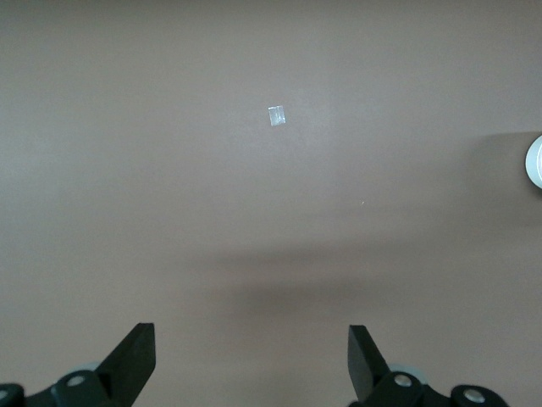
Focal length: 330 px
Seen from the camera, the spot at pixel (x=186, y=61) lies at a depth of 54.7 cm.
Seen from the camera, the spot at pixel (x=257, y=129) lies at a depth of 55.1 cm.
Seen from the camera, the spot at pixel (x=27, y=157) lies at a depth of 58.4 cm.
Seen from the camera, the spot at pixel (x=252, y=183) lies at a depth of 56.1 cm.
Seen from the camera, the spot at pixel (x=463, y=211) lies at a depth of 54.1 cm.
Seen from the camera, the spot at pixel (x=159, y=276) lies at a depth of 59.0 cm.
